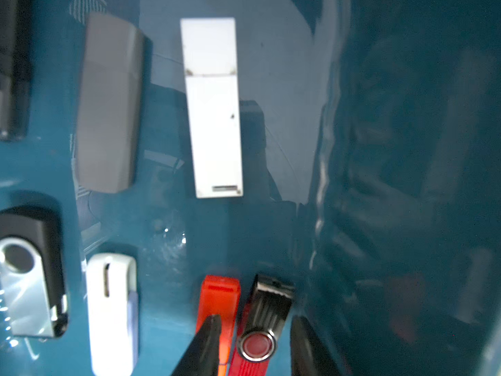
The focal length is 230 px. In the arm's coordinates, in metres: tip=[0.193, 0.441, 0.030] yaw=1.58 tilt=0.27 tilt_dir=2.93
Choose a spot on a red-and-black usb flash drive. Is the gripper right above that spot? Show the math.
Red-and-black usb flash drive: at (253, 352)
Going straight down, the gripper lands at: (258, 332)
Gap right in the image ≈ -0.002 m
Gap up in the image ≈ -0.007 m
Image right, in the arm's axes = (cos(yaw), sin(yaw)) = (cos(1.58), sin(1.58)) = (-0.009, 1.000)
Image up, in the arm's axes = (-sin(yaw), cos(yaw)) = (-1.000, -0.009)
Move = gap right * image right + gap up * image up = -0.002 * (-0.009, 1.000) + (-0.007) * (-1.000, -0.009) = (0.007, -0.002) m
Goal = tip + move = (0.193, 0.441) + (0.007, -0.002) = (0.200, 0.439) m
Length of the move = sqrt(0.007^2 + (-0.002)^2) = 0.007 m
Lined up (within 0.02 m)? 0.007 < 0.02, so yes
